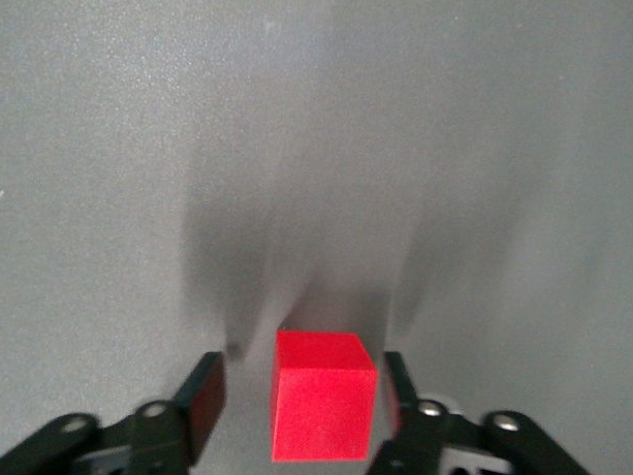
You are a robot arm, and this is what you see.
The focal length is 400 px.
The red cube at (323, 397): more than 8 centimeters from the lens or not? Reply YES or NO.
YES
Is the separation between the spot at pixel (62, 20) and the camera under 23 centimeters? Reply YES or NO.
YES
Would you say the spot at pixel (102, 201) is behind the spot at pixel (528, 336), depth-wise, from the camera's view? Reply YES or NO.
NO
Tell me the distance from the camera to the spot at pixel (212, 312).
approx. 16.0 centimeters
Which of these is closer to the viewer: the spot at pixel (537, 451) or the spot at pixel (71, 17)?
the spot at pixel (537, 451)
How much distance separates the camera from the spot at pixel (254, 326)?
approx. 16.4 centimeters
